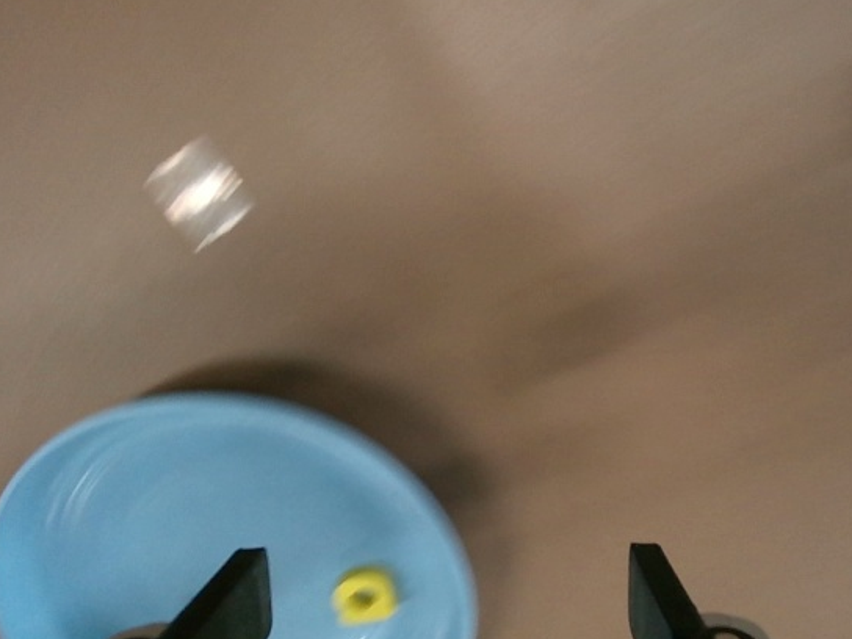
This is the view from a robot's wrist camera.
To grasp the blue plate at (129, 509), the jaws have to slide left.
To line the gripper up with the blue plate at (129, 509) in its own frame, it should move 6 inches left and 1 inch down.
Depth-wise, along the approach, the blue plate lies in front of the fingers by 3 inches.
